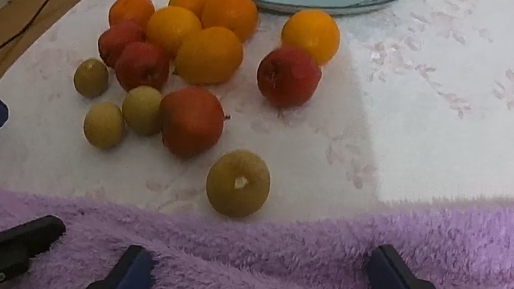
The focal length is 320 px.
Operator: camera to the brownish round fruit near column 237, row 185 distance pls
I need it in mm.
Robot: 120 millimetres.
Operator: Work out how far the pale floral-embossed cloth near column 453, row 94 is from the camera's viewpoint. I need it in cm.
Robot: About 17.0 centimetres from the camera.
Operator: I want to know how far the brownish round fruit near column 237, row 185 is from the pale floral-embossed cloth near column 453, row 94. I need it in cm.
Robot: Around 14.6 centimetres.
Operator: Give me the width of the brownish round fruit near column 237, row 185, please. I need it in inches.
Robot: 1.0 inches
